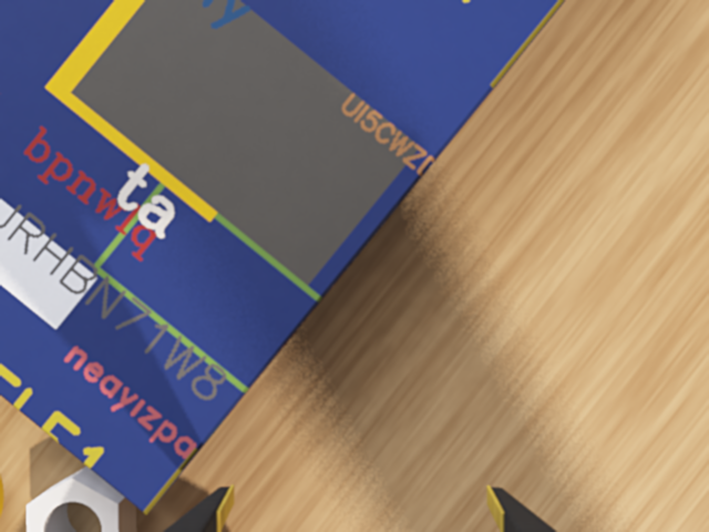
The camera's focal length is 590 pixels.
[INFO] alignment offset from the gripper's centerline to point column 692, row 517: Right 3.9 inches, down 0.6 inches
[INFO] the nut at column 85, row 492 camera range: 6.5 inches
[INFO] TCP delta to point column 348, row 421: Left 0.1 inches, up 0.5 inches, forward 0.9 inches
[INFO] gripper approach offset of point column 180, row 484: 0.9 inches
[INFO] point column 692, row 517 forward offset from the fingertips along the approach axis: 0.9 inches
